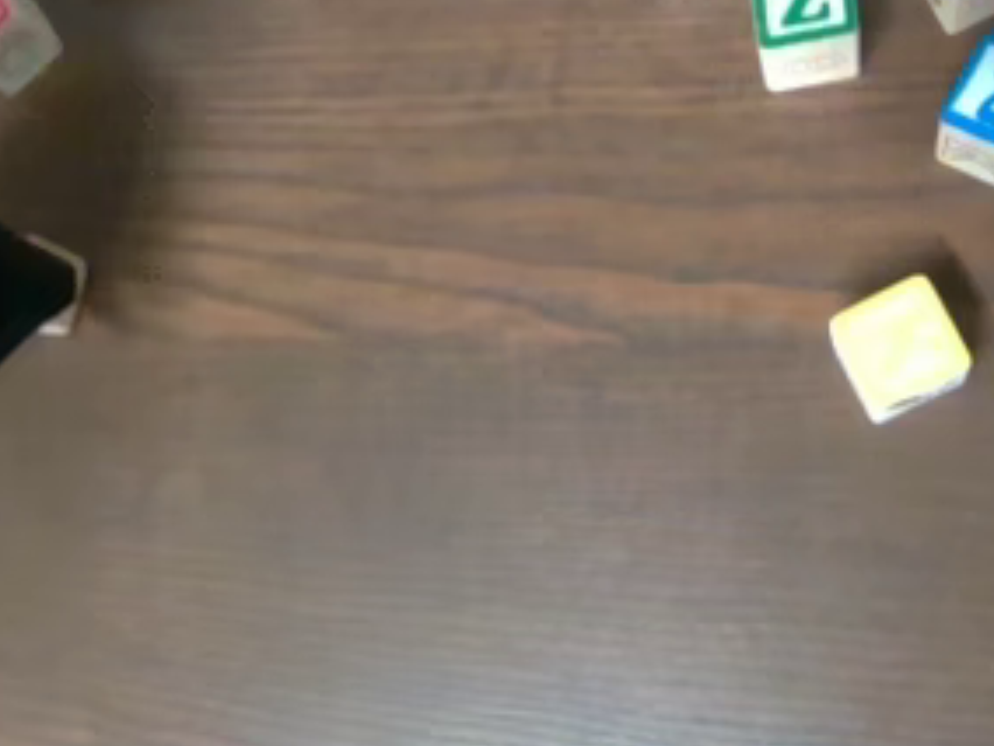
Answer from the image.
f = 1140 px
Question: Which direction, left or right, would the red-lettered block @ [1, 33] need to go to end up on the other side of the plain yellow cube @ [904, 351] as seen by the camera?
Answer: right

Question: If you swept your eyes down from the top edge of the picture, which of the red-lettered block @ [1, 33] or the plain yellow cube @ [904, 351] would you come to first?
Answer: the red-lettered block

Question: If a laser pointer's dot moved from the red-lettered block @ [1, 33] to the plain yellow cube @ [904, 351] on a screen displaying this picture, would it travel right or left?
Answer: right

